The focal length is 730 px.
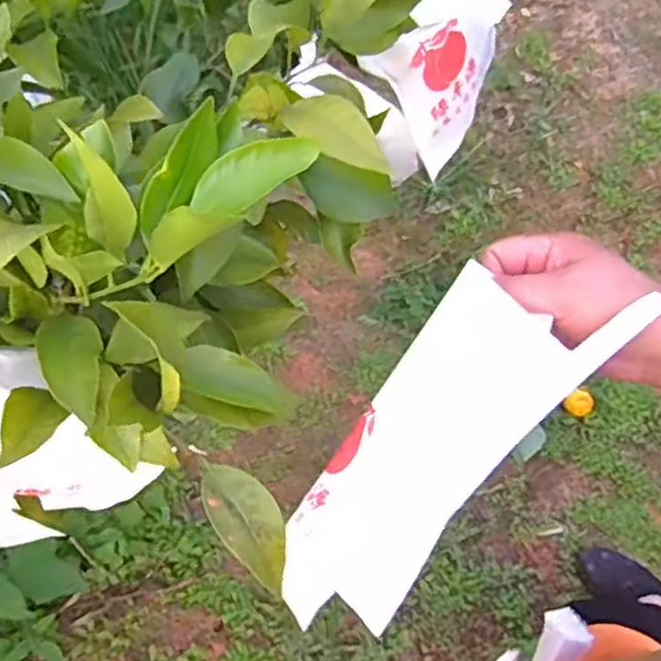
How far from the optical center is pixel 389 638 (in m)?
1.133

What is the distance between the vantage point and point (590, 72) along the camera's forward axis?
1.976 metres

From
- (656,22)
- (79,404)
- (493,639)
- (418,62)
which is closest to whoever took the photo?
(79,404)

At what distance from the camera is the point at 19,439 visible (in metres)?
0.289

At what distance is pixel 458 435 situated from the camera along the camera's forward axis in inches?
14.90

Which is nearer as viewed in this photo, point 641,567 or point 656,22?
point 641,567

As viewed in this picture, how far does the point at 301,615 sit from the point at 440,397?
14.4 centimetres

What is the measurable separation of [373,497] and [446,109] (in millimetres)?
295

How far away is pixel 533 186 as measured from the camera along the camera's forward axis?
1.754 meters

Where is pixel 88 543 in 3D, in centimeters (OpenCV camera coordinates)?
(-38.7, 34.1, 116.8)

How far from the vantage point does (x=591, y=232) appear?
164.4 cm

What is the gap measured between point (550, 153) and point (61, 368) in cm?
173.2

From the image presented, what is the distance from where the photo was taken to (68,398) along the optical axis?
0.970 feet

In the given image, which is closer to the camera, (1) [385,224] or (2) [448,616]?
(2) [448,616]

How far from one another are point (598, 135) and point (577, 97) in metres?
0.154

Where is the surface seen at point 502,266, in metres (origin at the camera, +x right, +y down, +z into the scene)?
(0.095, -0.035, 0.401)

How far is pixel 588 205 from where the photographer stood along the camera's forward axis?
5.548ft

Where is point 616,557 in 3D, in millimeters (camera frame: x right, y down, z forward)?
(470, 373, 1180)

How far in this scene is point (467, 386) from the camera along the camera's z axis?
0.377 meters

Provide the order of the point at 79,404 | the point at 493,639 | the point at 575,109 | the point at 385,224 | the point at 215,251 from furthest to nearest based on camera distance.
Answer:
the point at 575,109 > the point at 385,224 > the point at 493,639 > the point at 215,251 > the point at 79,404

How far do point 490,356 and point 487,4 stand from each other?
11.70 inches

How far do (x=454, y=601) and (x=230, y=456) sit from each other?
1.541ft

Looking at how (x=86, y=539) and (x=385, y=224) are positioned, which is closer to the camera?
(x=86, y=539)
